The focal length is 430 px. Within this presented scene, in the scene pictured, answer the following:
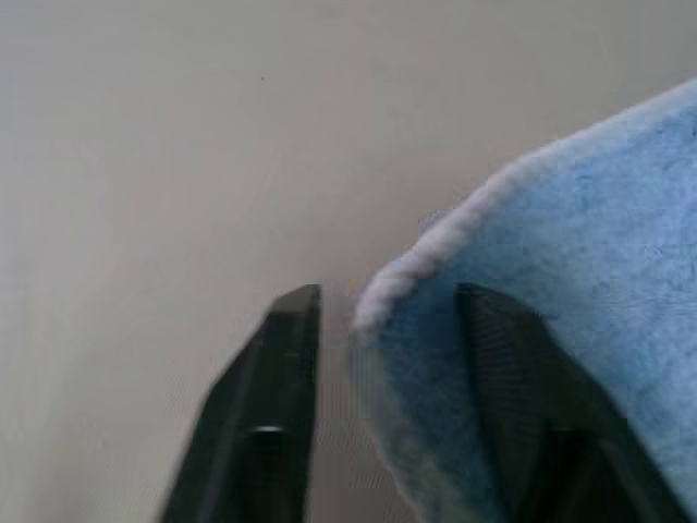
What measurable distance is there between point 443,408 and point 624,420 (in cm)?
3.2

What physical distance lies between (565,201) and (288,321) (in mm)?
74

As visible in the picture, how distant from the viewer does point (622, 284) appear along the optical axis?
9.9cm

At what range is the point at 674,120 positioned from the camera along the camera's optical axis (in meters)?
0.112

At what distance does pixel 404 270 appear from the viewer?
0.099 m

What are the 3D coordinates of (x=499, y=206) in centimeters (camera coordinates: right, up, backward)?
(3.6, 1.4, -10.4)

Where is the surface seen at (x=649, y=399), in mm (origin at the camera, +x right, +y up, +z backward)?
(65, -29, -91)

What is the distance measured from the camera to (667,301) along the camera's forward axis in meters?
0.097

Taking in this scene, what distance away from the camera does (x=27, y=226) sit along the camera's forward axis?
123mm

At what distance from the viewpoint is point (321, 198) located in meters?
0.121

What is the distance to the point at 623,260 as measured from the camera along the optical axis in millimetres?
101

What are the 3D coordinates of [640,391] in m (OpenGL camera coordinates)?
(0.063, -0.028, -0.092)

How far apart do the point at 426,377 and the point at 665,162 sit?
83 mm

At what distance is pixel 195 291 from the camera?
0.114 meters

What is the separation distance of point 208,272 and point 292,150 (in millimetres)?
45

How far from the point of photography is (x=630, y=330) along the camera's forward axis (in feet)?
0.314

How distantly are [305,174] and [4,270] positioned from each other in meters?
0.089
